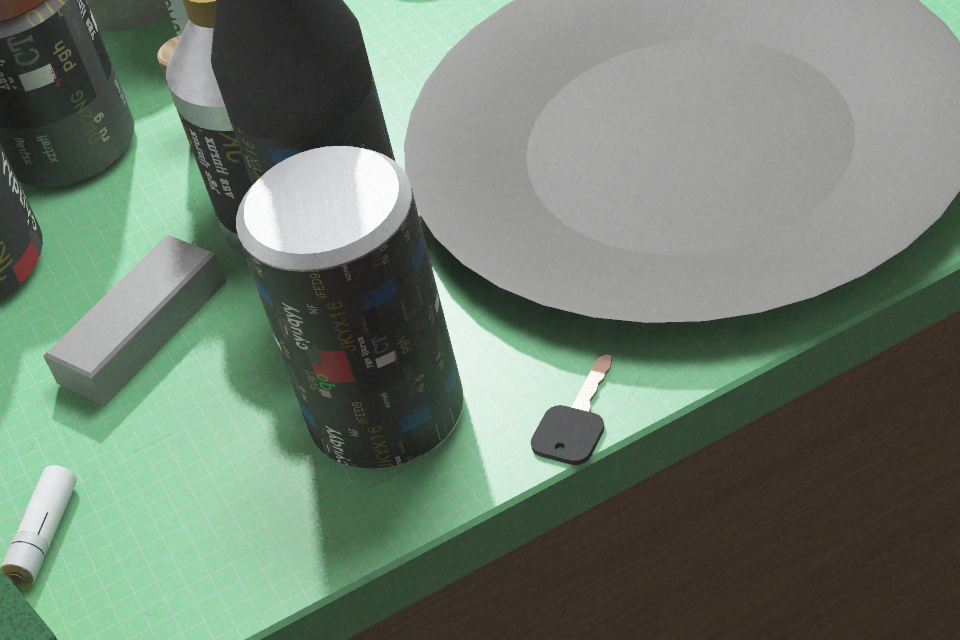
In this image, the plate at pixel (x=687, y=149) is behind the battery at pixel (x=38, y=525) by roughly 106 millimetres.
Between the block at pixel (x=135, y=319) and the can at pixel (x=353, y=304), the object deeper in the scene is the block.
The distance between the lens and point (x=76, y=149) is 827 millimetres.
